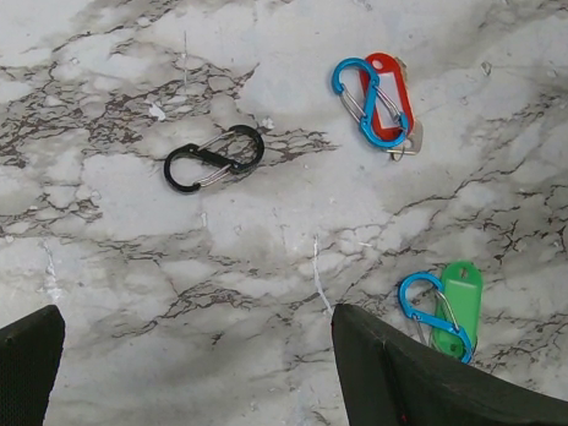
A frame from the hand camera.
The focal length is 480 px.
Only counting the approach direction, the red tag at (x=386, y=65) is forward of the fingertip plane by 6.2 inches.
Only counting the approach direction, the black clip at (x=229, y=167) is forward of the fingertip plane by 3.9 inches.
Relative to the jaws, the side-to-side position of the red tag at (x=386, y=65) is 3.8 inches to the right.
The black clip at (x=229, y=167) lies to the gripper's right.
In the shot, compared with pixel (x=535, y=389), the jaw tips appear higher.
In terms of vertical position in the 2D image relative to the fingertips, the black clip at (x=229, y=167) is further up.
